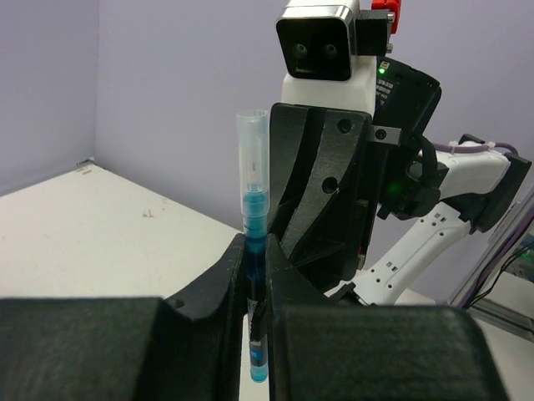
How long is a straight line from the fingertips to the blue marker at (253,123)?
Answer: 6.4 centimeters
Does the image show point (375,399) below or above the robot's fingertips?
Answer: below
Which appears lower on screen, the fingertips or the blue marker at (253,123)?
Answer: the fingertips
